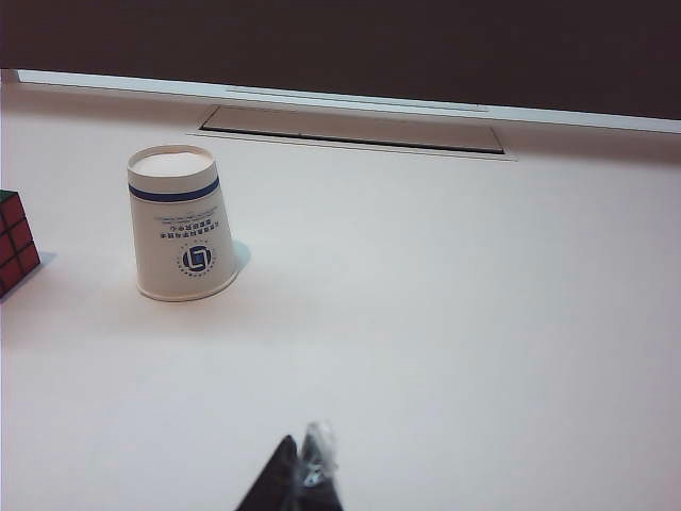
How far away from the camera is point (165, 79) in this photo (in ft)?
2.217

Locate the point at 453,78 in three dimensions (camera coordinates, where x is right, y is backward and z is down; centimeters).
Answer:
(14.4, -65.4, -23.7)

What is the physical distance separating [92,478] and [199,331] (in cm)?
10.2

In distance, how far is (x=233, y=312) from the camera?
12.64 inches

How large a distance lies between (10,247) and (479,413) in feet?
1.025

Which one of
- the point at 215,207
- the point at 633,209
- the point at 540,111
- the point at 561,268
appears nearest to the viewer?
the point at 215,207

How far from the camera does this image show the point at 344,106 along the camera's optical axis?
2.294 feet

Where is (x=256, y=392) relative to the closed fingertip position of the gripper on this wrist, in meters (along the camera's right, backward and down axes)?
(-0.041, -0.172, 0.039)

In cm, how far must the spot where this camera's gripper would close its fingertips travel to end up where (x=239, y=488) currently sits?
15.0

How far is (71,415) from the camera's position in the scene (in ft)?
0.814

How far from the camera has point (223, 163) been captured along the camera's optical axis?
516mm

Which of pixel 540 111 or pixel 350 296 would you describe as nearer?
pixel 350 296

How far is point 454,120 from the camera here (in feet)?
2.234

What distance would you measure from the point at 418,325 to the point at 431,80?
1.454ft

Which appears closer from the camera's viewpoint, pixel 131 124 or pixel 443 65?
pixel 131 124

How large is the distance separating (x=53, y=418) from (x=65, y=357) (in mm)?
44

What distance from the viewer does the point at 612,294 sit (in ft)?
1.197

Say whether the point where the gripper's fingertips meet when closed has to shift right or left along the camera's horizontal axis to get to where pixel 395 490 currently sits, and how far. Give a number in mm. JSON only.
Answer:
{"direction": "right", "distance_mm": 31}

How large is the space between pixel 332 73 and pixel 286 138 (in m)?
0.139

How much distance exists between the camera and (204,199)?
0.305m

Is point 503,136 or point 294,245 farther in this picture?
point 503,136

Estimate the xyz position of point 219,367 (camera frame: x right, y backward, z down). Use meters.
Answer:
(-0.073, -0.280, 0.066)

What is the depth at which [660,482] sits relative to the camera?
23.7cm

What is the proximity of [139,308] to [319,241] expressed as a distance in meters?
0.147

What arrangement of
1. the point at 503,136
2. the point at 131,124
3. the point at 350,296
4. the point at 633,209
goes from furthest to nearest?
the point at 503,136 → the point at 131,124 → the point at 633,209 → the point at 350,296

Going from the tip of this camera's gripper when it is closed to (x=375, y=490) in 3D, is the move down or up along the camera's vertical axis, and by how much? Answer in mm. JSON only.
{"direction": "down", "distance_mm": 72}

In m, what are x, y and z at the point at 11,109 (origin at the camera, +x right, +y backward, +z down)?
(-0.421, -0.608, -0.182)
